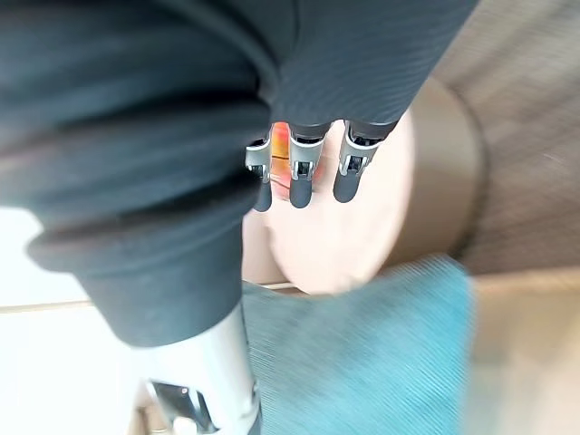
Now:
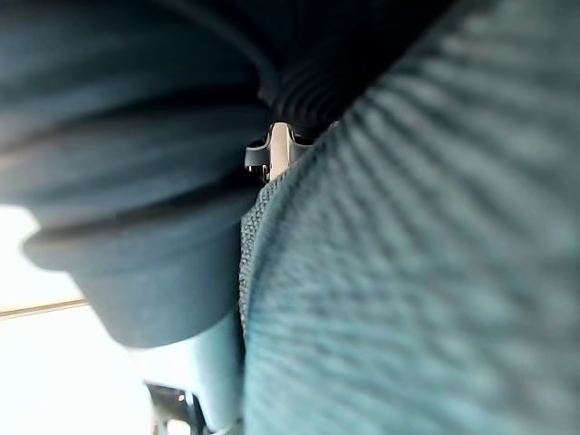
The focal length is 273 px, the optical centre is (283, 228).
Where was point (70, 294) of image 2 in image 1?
[62, 293]
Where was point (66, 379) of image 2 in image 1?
[52, 365]
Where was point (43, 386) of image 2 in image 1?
[30, 371]
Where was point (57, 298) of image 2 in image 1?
[50, 297]
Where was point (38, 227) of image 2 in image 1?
on the gripper
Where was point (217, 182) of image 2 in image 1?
on the gripper
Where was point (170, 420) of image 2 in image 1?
on the gripper
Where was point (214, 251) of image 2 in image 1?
on the gripper
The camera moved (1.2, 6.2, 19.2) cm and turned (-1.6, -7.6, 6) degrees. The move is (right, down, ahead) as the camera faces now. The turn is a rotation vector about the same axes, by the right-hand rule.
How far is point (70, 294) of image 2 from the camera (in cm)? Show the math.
Same point in image 1: (62, 293)
Lens distortion: small
Without the rotation = (62, 293) rotated by (1.6, 7.6, -6) degrees = (124, 298)
Shift in x = 124 - 70 = 54 px
Pixels from centre = 124 - 283 = -159 px
Depth = (focal length · move right - pixels from centre · move ahead) / shift = (273 · 1.2 - (-159) · 19.2) / 54 = (327.6 - (-3052.8)) / 54 = 3380.4 / 54 = 62.6 cm
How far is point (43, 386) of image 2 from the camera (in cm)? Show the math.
Same point in image 1: (30, 371)
Lens distortion: small
Without the rotation = (30, 371) rotated by (1.6, 7.6, -6) degrees = (107, 369)
Shift in x = 107 - 43 = 64 px
Pixels from centre = 107 - 283 = -176 px
Depth = (focal length · move right - pixels from centre · move ahead) / shift = (273 · 1.2 - (-176) · 19.2) / 64 = (327.6 - (-3379.2)) / 64 = 3706.8 / 64 = 57.9 cm
